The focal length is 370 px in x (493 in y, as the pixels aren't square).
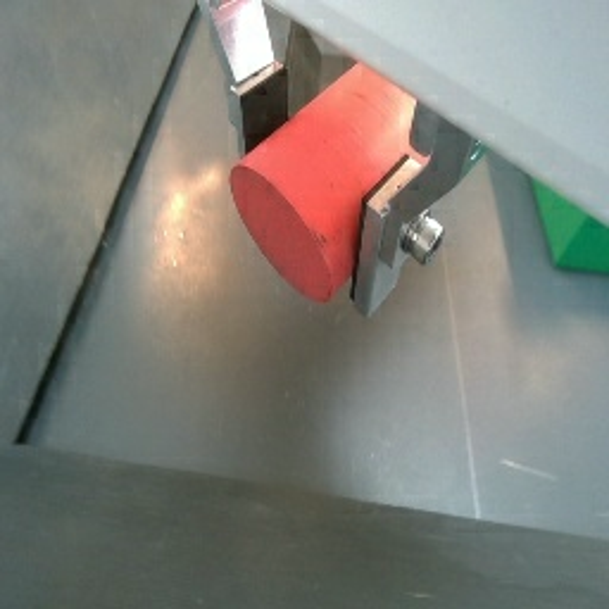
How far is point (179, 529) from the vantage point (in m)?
0.16

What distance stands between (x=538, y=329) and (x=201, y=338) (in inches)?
8.72

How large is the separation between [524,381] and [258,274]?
7.04 inches

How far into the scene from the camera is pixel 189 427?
0.703 feet

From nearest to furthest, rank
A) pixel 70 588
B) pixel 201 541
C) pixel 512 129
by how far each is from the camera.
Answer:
pixel 512 129 < pixel 70 588 < pixel 201 541

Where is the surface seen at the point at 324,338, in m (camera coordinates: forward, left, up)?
(0.240, -0.017, -0.017)

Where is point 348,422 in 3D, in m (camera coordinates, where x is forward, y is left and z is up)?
(0.216, -0.030, -0.051)

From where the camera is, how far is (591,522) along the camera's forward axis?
19.2 centimetres

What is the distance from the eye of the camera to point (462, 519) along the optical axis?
18.8 centimetres

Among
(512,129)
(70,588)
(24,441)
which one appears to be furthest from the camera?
(24,441)

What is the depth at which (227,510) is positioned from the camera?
0.568 feet

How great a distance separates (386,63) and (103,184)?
26.6cm

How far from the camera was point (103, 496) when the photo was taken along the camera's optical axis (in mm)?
172

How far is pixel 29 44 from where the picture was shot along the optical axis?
10.49 inches

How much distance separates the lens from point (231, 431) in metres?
0.21

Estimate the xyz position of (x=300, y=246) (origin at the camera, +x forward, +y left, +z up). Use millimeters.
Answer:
(134, -1, 16)

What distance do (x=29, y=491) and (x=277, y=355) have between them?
0.13 m

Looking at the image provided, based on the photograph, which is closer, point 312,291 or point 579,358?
point 312,291

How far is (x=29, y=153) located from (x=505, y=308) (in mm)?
329

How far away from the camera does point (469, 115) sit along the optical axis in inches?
2.57

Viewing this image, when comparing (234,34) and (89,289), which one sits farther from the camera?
(89,289)

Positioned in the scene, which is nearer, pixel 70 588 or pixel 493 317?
pixel 70 588
